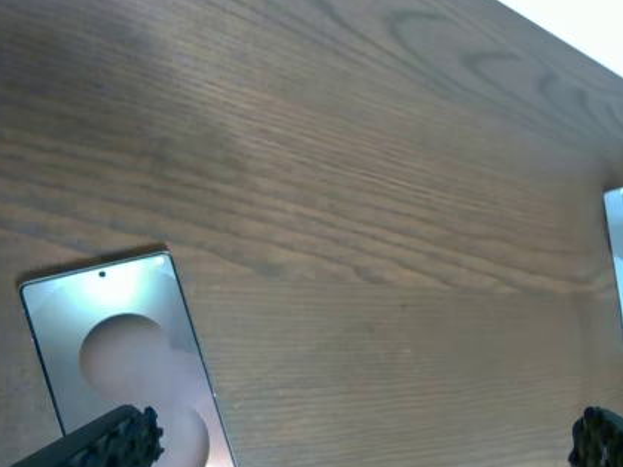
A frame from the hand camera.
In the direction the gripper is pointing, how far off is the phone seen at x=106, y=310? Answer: 14.9 cm.
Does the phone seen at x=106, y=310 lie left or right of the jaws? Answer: Left.
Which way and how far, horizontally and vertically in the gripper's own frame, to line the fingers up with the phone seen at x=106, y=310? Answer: Left by 13.9 cm, down by 6.3 cm.
